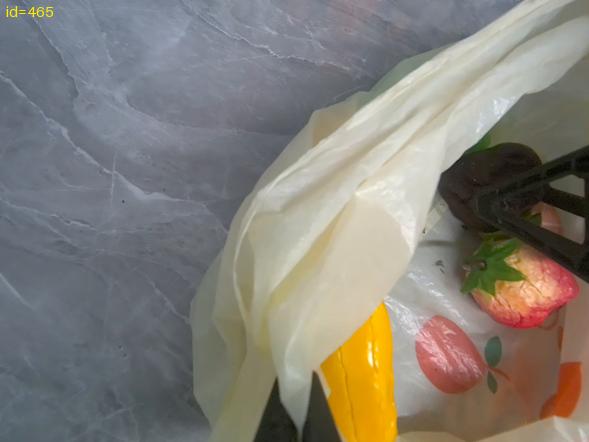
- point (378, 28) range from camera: 0.312 m
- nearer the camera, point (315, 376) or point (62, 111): Point (315, 376)
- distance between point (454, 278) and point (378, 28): 0.240 m
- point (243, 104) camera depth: 0.239 m
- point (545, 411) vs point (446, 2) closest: Point (545, 411)
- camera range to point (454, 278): 0.216 m
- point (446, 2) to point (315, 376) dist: 0.433 m
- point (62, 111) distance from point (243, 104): 0.118 m
